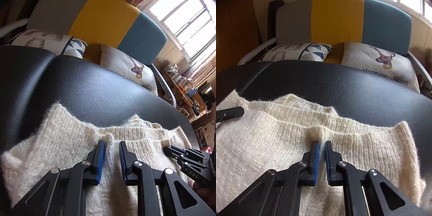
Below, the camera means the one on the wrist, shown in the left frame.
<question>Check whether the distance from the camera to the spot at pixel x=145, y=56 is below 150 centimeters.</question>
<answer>yes</answer>
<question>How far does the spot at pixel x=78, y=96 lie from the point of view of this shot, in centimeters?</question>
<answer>18.2 centimeters</answer>
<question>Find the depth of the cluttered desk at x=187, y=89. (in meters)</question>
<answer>1.206 meters</answer>
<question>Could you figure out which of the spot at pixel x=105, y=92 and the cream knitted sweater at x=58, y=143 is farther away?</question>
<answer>the spot at pixel x=105, y=92</answer>
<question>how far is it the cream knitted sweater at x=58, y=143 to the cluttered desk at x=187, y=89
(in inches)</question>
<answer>67.8 inches</answer>
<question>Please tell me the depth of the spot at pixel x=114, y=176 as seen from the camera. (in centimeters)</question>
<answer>9.9 centimeters</answer>
